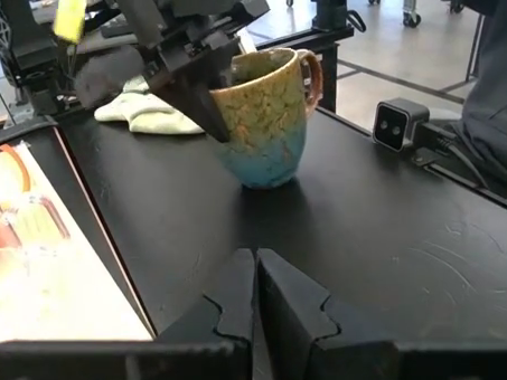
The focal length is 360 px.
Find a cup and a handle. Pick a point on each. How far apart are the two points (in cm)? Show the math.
Cup: pixel (268, 104), depth ≈ 29.5 cm
Handle: pixel (307, 57), depth ≈ 31.9 cm
Offset across the image ≈ 6.2 cm
Depth offset = 31.9 - 29.5 = 2.4 cm
Distance = sqrt(offset across the image^2 + depth offset^2) = sqrt(6.2^2 + 2.4^2) = 6.6 cm
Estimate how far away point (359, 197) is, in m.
0.341
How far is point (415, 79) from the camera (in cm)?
259.8
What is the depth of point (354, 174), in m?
0.372
